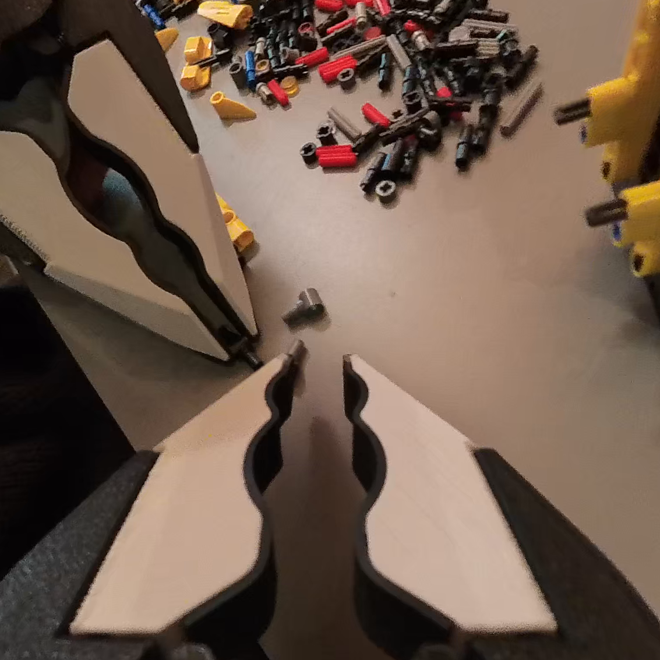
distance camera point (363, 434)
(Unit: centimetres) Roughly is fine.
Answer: About 10 centimetres.
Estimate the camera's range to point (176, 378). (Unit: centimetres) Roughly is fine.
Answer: About 19 centimetres.
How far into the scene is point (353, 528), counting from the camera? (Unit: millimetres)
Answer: About 137 millimetres.
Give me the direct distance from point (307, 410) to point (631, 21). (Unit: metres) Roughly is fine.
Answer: About 0.19 metres.
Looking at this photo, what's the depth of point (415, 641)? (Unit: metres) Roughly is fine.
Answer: About 0.06 metres.
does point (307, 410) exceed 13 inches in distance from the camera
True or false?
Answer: False.
